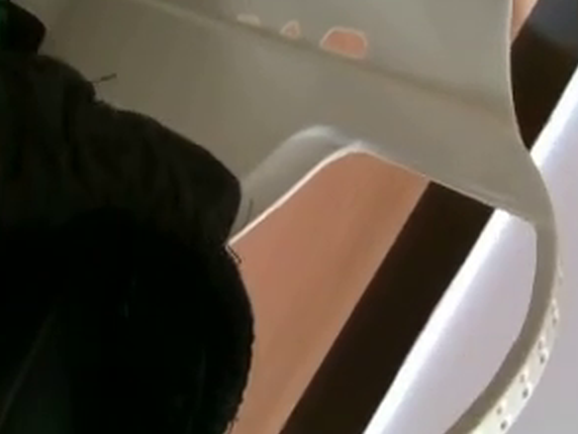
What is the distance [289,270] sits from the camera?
2.071 ft

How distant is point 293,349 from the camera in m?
0.662

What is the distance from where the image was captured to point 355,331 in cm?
69.4

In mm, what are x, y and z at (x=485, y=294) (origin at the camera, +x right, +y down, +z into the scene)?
(191, 75, 613)

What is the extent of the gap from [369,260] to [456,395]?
17.0cm

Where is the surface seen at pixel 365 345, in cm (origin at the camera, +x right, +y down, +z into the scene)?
(8.3, 13.8, 68.3)

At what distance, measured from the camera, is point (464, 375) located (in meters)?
0.584

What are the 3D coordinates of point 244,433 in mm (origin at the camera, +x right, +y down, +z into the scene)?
(-44, 221, 655)

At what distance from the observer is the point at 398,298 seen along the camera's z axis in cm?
68.1

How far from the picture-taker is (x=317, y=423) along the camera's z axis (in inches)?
26.52

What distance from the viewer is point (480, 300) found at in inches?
24.20

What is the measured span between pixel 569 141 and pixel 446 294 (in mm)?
193

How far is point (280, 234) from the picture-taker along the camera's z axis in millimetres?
614

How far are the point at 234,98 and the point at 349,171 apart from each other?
35.5cm

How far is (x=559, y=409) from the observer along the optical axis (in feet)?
1.663

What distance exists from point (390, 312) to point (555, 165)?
0.222 metres
